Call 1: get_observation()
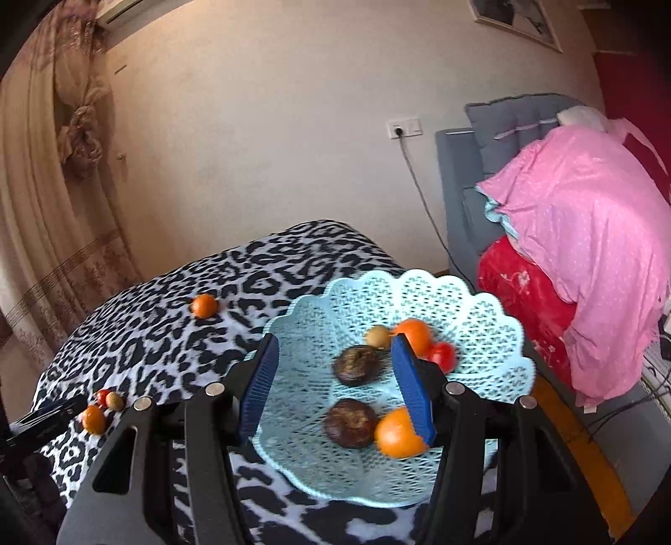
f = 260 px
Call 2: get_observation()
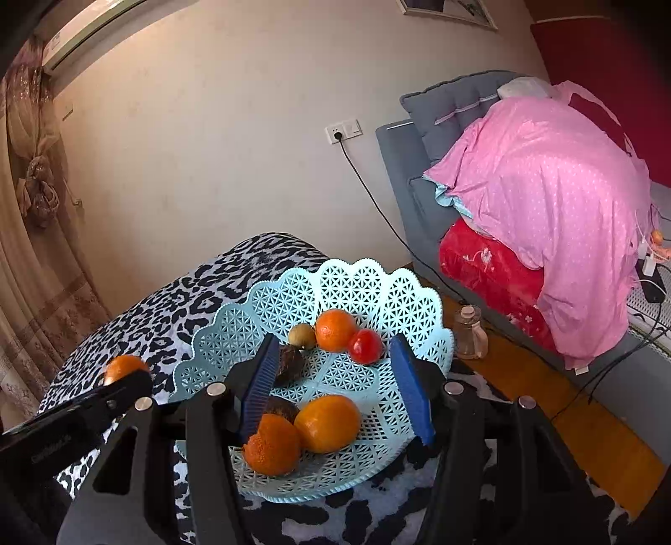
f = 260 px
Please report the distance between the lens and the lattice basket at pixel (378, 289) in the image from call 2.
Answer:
231 mm
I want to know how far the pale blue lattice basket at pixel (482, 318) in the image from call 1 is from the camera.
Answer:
198 mm
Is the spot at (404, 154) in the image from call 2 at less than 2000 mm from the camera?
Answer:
Yes
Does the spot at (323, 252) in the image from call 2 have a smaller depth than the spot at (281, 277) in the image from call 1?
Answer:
No
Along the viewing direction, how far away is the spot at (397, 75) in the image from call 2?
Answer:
1092 mm
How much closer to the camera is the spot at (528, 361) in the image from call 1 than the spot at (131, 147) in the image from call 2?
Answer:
697 mm
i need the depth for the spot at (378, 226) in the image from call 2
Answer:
1344 mm
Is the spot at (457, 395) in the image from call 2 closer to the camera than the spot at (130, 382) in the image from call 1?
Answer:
Yes
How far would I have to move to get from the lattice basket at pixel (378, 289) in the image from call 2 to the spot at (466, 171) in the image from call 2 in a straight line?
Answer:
987 mm
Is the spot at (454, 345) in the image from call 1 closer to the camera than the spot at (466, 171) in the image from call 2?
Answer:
Yes
